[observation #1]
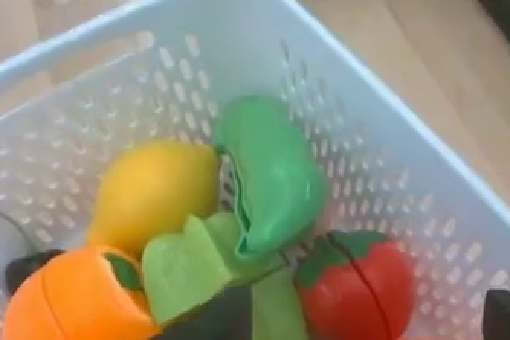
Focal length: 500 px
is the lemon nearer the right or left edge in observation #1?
Left.

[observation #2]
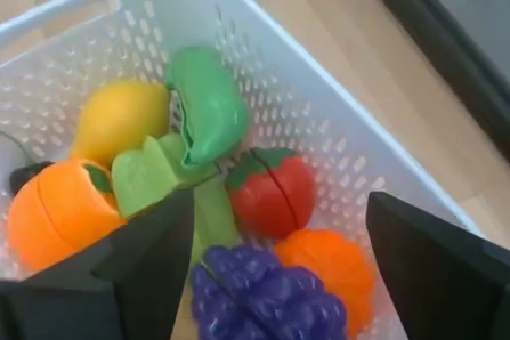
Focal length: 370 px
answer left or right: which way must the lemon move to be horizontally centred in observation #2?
Right.

